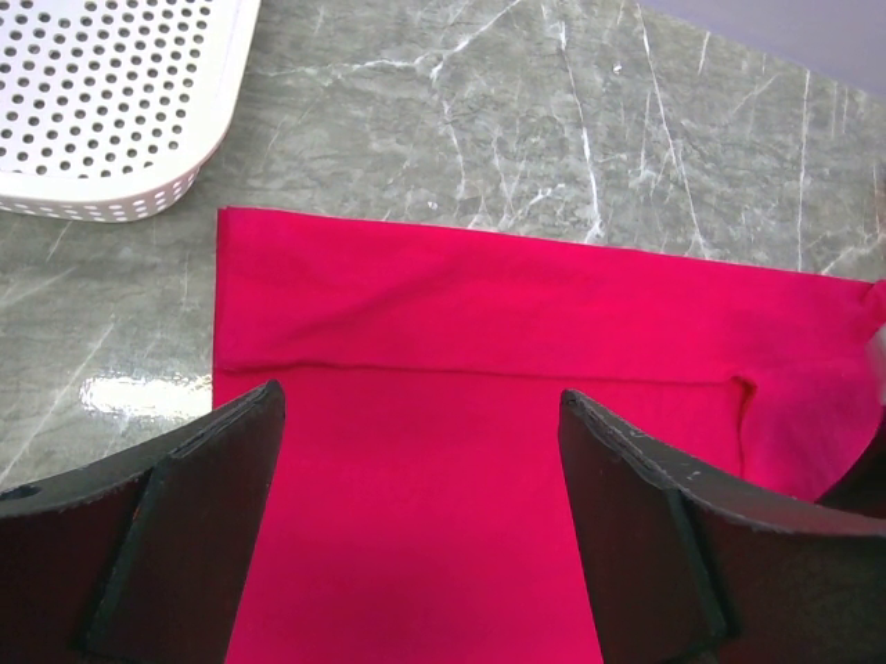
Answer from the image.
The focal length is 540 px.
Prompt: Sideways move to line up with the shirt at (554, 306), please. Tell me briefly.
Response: Probably 8.9 centimeters right.

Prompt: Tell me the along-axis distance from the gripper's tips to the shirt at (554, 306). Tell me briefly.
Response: 19.9 centimeters ahead.

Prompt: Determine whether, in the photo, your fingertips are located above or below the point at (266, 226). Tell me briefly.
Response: The fingertips appear below the point at (266, 226) in the photo.

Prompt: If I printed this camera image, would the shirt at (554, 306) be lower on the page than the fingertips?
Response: No.

